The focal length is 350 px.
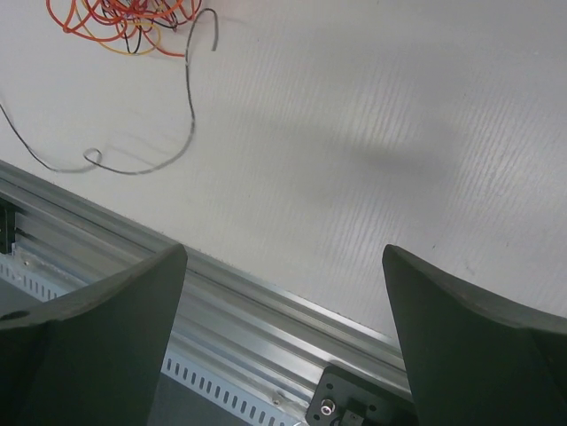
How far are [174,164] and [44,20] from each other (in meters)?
0.195

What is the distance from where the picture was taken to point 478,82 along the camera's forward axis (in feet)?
0.716

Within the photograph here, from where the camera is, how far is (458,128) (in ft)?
0.750

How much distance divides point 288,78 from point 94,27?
0.198 metres

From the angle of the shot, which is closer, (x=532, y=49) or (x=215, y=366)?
(x=532, y=49)

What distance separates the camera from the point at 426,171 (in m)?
0.242

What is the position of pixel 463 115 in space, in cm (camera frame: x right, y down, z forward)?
(11.8, -6.7, 22.5)

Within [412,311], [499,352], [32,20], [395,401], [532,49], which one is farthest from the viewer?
[32,20]

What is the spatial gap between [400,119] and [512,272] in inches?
5.16

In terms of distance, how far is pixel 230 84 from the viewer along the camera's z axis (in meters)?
0.280

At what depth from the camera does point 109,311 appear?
87 millimetres

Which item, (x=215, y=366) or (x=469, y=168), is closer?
(x=469, y=168)

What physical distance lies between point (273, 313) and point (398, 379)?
0.122 meters

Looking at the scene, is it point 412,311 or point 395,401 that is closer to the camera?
point 412,311

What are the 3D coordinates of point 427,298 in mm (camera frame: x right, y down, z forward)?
(43, 24, 103)

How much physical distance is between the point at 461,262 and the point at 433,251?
0.065 feet

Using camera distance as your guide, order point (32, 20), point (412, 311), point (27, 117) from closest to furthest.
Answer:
1. point (412, 311)
2. point (32, 20)
3. point (27, 117)

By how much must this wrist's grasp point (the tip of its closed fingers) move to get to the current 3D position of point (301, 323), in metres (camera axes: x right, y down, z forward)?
(0.017, 0.079, 0.165)

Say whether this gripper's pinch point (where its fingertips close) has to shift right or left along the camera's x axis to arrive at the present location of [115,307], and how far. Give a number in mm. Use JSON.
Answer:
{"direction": "left", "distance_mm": 43}

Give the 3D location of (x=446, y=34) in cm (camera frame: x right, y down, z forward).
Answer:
(10.4, -11.7, 21.8)

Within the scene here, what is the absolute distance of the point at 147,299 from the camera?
0.362 feet

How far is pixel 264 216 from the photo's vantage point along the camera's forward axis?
29.8cm

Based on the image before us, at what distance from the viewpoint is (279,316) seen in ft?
1.052

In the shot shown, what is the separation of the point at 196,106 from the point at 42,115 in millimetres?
197

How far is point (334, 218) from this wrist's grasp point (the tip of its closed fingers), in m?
0.133

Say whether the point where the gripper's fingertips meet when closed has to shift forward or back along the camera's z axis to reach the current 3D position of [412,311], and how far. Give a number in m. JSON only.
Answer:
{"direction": "back", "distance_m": 0.034}

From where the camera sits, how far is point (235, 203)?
0.306 meters
